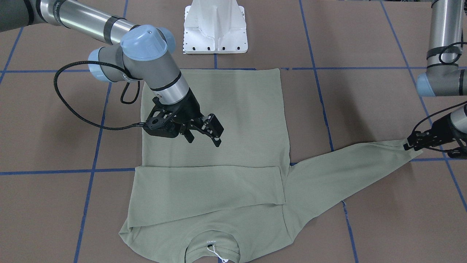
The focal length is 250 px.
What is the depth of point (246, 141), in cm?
87.2
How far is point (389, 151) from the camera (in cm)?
88.3
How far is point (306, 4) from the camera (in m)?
1.181
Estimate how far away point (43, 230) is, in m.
0.732
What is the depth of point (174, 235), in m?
0.731
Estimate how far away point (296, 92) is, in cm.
97.1
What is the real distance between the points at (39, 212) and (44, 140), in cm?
23.8
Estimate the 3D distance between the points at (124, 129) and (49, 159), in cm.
25.0
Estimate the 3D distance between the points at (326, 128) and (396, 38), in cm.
59.5
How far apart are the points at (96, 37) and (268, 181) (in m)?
0.640
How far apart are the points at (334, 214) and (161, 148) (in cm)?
59.6
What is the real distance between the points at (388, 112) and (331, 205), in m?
0.448
